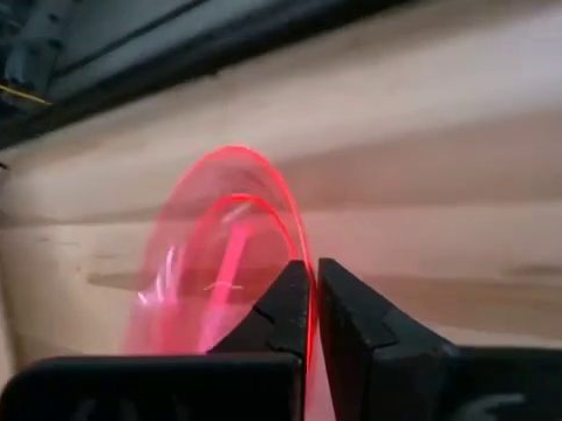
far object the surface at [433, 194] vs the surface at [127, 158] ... surface at [127, 158]
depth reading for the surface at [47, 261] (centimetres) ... 30.8
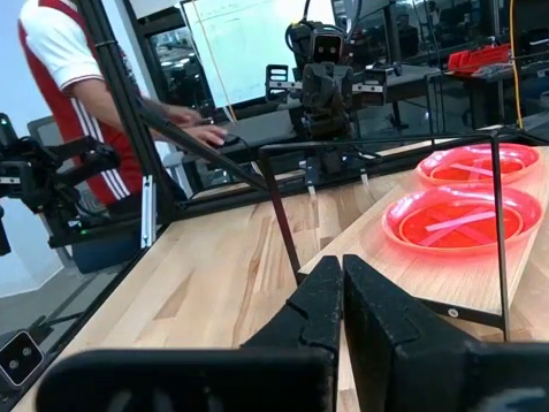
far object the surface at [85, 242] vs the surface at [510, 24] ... surface at [510, 24]
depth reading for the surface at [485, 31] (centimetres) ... 236.8
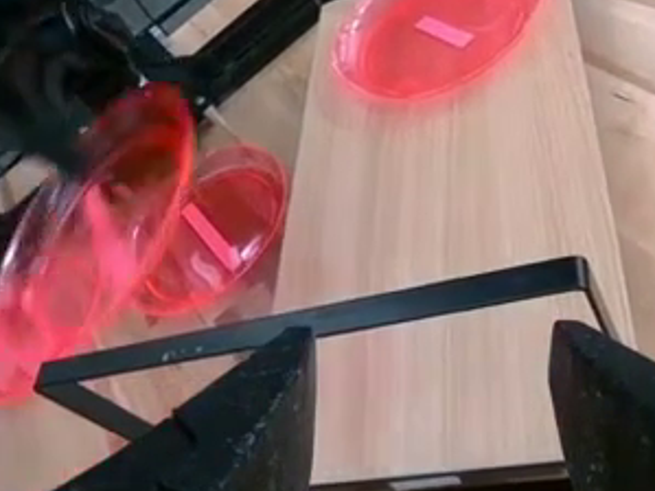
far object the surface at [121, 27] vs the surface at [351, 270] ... surface at [121, 27]
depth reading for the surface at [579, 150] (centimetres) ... 37.9
